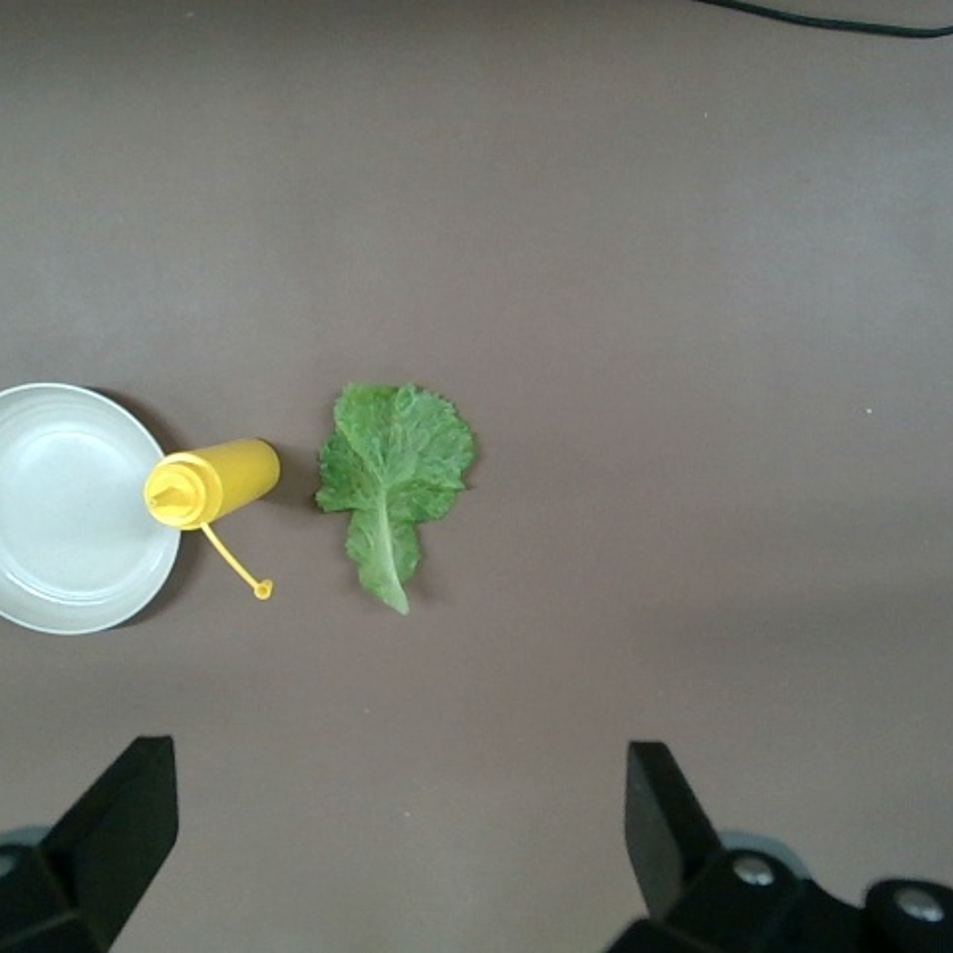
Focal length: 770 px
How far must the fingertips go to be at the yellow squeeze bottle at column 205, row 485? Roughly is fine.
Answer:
Roughly 33 centimeters
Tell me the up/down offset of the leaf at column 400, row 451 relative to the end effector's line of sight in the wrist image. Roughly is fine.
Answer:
3 centimeters up
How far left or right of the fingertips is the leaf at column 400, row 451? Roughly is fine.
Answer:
3 centimeters to the left
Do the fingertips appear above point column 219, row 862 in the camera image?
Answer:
Yes
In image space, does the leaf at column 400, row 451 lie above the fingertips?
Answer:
Yes
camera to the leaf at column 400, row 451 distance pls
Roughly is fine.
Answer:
Roughly 58 centimeters
